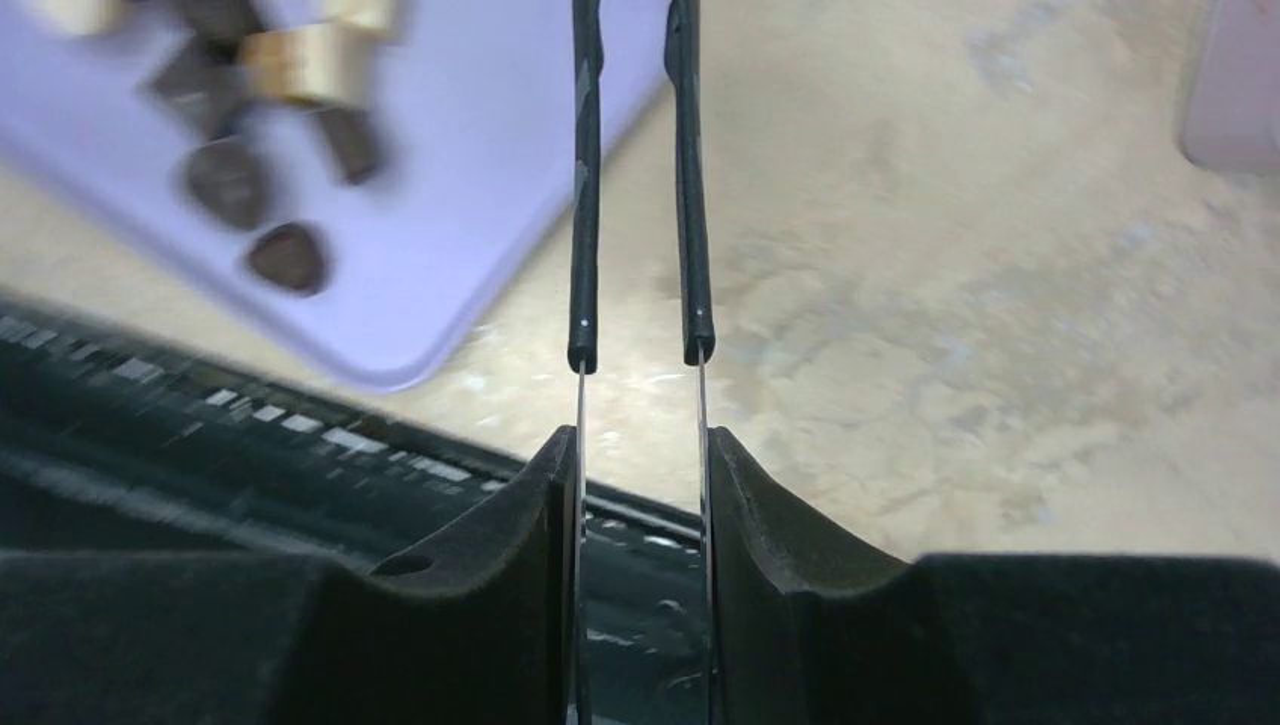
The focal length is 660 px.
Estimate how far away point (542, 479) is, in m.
0.11
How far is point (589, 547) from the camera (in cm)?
33.0
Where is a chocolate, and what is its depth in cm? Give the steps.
Location: (224, 166)
Opposite edges: (205, 208), (257, 157)
Span in the image = √((257 - 205)² + (208 - 157)²) = 73 px
Real span ≈ 2.8 cm
Distance from the camera = focal length × real span / span in the image = 660 × 2.8 / 73 = 25.3 cm
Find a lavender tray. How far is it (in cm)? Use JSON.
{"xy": [433, 230], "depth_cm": 27.8}
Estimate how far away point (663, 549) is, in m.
0.34
